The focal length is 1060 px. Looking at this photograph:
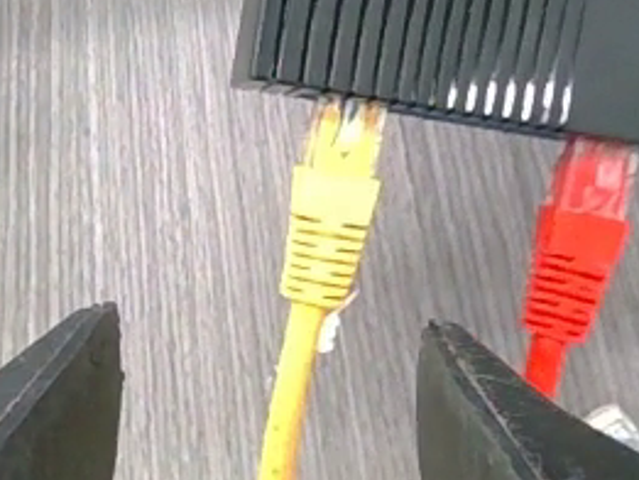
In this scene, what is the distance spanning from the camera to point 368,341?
0.941 feet

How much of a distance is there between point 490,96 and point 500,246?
13.5 cm

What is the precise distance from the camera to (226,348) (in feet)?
0.951

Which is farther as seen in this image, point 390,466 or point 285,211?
point 285,211

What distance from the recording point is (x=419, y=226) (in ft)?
0.988

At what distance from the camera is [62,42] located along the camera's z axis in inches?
13.64

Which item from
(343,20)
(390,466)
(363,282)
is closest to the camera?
(343,20)

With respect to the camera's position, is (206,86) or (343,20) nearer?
(343,20)

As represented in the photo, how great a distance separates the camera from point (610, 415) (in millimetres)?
267

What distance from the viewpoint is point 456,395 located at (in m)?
0.112

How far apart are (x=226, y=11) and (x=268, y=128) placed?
5.0cm

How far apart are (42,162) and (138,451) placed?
99 mm

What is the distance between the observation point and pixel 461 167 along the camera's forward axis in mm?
309

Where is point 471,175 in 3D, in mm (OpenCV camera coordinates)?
(43, -19, 307)

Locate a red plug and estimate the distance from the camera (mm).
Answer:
(579, 243), 179 mm

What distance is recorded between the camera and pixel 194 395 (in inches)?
11.21

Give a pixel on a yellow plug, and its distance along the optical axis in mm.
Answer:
(331, 204), 168 mm

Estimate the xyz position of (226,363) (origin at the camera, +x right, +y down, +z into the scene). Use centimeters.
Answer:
(-2.5, 3.3, 28.8)

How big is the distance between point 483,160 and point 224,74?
8.6 cm
